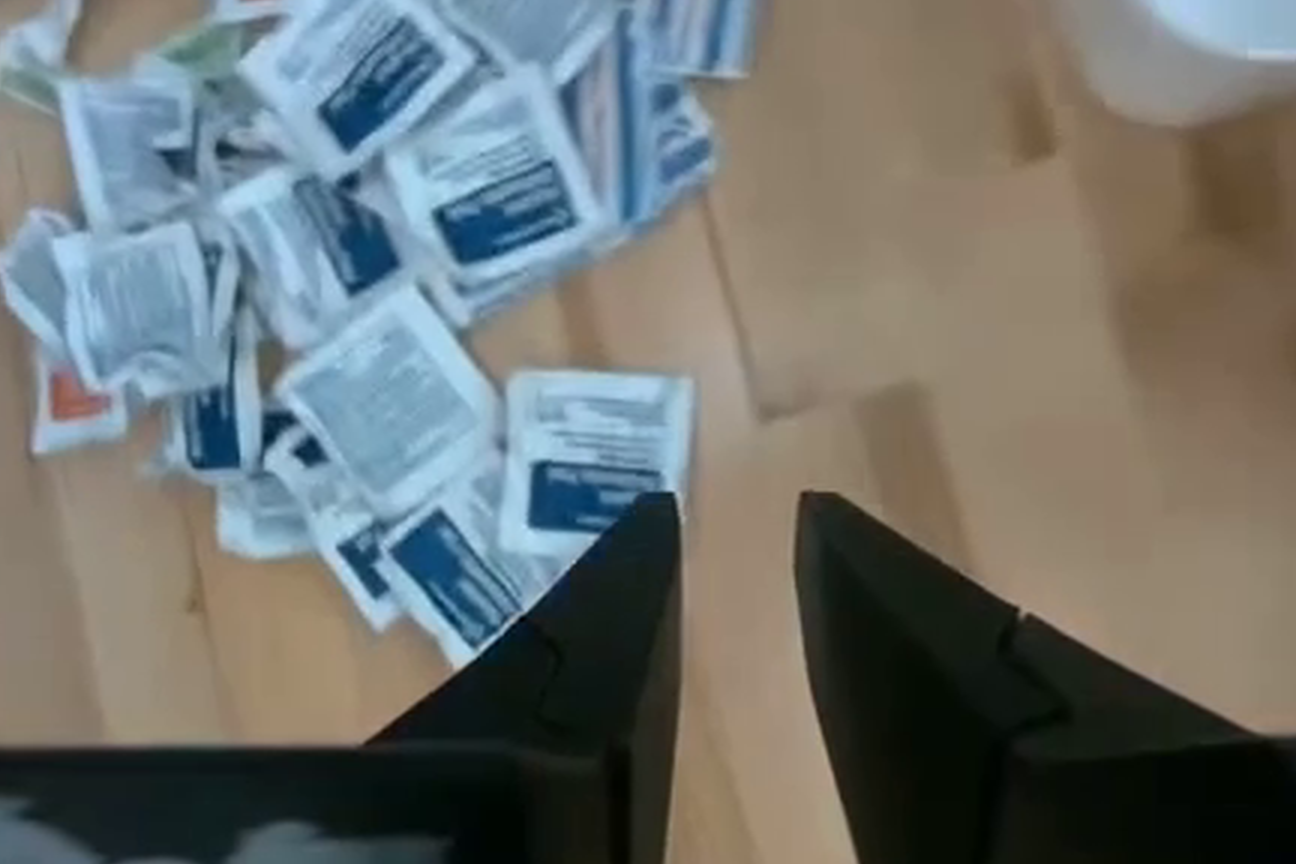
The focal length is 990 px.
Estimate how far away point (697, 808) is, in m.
0.257
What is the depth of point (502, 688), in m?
0.065
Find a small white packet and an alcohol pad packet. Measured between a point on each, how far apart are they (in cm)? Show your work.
Small white packet: pixel (388, 394), depth ≈ 26.9 cm
Alcohol pad packet: pixel (361, 58), depth ≈ 26.2 cm
Gap across the image ≈ 8.9 cm
Depth gap = 26.9 - 26.2 = 0.7 cm
Straight-line distance = sqrt(gap across the image^2 + depth gap^2) = sqrt(8.9^2 + 0.7^2) = 8.9 cm
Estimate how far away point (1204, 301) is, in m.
0.225
